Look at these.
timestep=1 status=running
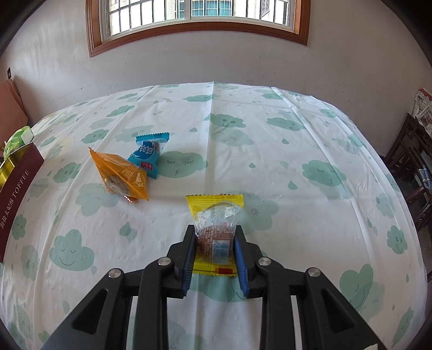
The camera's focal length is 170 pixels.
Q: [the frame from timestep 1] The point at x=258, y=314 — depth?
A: Roughly 0.088 m.
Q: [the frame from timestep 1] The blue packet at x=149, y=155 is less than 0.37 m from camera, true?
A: Yes.
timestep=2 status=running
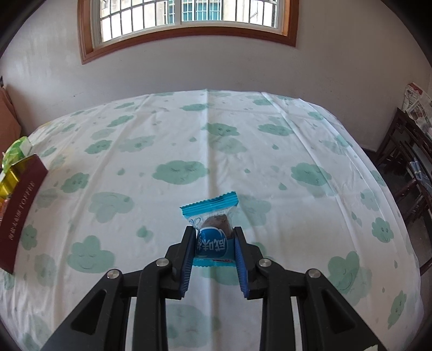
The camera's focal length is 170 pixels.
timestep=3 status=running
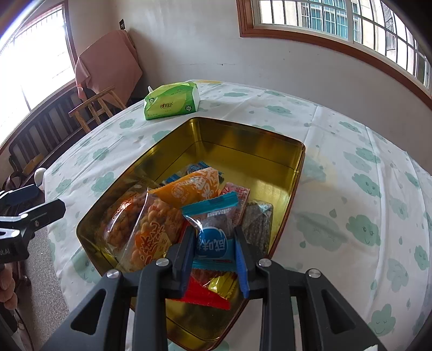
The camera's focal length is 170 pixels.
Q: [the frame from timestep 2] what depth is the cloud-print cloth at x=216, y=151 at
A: Roughly 0.239 m.
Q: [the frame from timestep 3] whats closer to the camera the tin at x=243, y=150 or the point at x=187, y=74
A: The tin at x=243, y=150.
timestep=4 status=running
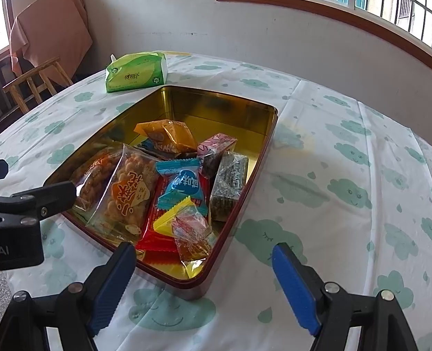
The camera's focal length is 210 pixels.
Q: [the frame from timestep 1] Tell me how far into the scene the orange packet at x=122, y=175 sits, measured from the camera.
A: Roughly 0.123 m.
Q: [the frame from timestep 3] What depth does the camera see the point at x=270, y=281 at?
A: Roughly 0.063 m.
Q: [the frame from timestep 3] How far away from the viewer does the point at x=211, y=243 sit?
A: Roughly 0.105 m.
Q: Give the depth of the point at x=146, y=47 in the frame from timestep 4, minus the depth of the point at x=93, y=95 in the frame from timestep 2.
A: 0.517 m.
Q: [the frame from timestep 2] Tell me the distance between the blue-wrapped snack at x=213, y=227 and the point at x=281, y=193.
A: Roughly 0.118 m.
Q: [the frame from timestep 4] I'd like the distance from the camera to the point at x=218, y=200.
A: Roughly 0.172 m.
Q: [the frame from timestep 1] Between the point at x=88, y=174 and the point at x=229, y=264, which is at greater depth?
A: The point at x=88, y=174.
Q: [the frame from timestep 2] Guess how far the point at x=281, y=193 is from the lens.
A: Roughly 0.190 m.
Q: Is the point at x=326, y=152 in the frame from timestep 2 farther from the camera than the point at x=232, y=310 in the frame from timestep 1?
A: Yes.
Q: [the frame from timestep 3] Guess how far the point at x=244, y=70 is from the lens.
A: Roughly 1.022 m.
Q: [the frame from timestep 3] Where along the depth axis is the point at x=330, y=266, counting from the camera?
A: Roughly 0.128 m.
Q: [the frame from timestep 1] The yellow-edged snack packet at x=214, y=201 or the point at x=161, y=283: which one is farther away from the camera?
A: The yellow-edged snack packet at x=214, y=201.
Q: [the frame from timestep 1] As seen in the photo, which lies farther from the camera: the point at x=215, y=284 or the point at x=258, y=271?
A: The point at x=215, y=284.
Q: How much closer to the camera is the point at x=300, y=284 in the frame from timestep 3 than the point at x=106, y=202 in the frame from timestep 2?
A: 0.112 m.
